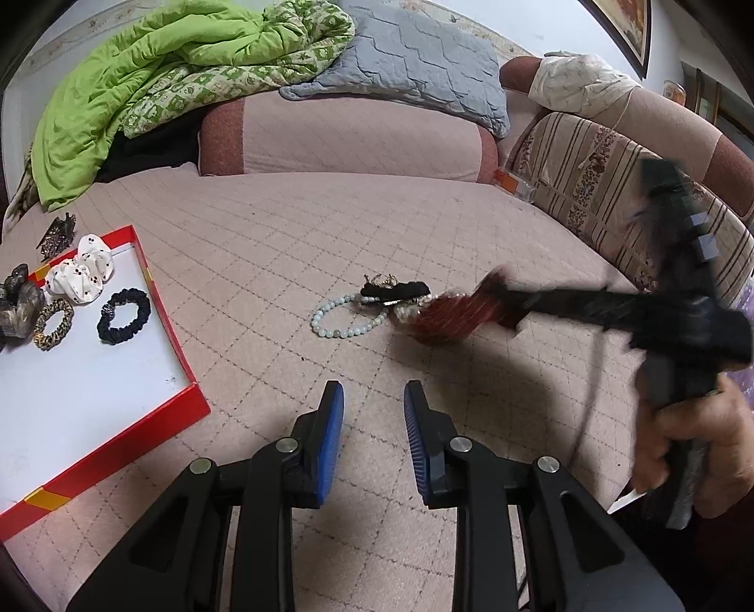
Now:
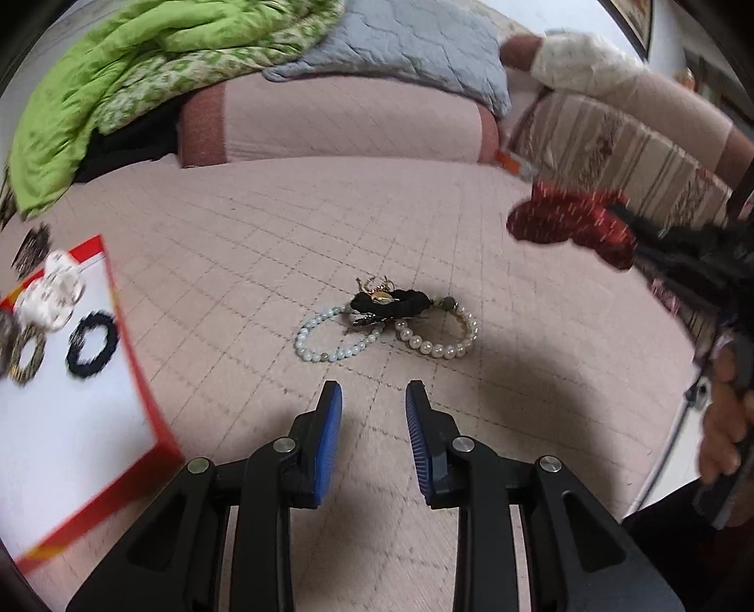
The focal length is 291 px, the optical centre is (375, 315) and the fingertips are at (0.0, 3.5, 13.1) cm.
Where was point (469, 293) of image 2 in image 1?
[464, 292]
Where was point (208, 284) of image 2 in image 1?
[233, 273]
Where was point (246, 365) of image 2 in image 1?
[268, 338]
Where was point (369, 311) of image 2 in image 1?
[376, 296]
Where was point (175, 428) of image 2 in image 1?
[203, 384]
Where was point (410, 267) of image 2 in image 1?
[412, 268]
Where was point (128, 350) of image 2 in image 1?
[162, 319]
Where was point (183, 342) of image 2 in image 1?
[211, 318]
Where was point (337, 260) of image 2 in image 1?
[347, 259]
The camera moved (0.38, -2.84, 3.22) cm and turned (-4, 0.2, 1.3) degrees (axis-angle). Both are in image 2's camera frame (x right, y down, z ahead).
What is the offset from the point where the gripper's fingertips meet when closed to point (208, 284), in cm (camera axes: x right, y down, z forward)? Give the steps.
In image 1: (233, 273)
Lens distortion: large, but it has little effect on this depth
With the camera's turn undone = (233, 273) rotated by (4, -0.2, -1.3) degrees = (229, 255)
Disparity in y = 255 − 284 = -29 px
Pixels from centre = 255 − 315 = -60 px
Depth = (focal length × move down − pixels from centre × move ahead) / disparity = (291 × (-2.84) − (-60) × 3.22) / (-29) = (-826.44 − (-193.2)) / (-29) = -633.24 / (-29) = 21.8 cm
Right of the camera ≈ -14.2 cm
Down from the camera ≈ -2.7 cm
Offset = (right, down, depth) − fingertips = (-14.2, -2.7, 21.8) − (0.0, 3.5, 13.1) = (-14.2, -6.2, 8.7) cm
Between the fingers? no
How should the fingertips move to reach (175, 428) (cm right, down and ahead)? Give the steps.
In image 1: (203, 384)
Lens distortion: too large to triangulate
Depth by eye ≈ 13.2 cm
Right of the camera ≈ -11.8 cm
Down from the camera ≈ 6.6 cm
Offset = (right, down, depth) − fingertips = (-11.8, 6.6, 13.2) − (0.0, 3.5, 13.1) = (-11.8, 3.1, 0.1) cm
Between the fingers? no
